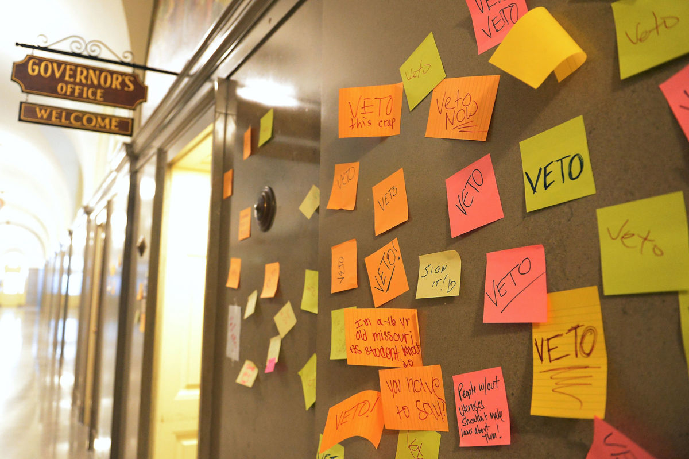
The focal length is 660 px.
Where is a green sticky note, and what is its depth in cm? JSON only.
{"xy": [557, 165], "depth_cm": 65.2}
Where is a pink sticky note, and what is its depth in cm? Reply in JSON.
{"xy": [473, 197], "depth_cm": 75.1}
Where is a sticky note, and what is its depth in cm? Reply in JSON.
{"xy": [569, 358], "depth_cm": 62.1}
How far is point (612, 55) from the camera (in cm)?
60.8
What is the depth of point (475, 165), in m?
0.751
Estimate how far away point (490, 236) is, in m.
0.725
